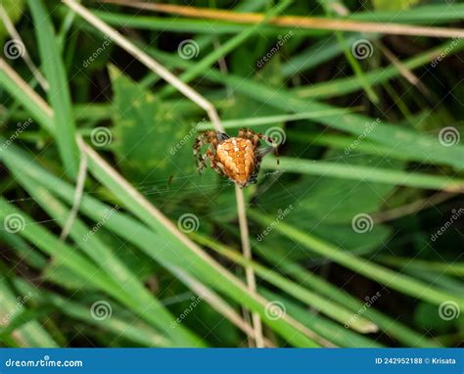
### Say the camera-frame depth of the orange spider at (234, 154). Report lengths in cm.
32.6

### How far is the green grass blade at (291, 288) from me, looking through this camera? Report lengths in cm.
32.2

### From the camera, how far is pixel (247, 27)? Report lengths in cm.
33.0

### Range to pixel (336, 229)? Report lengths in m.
0.333

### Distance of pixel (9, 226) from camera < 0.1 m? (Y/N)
N

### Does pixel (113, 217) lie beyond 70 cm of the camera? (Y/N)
N

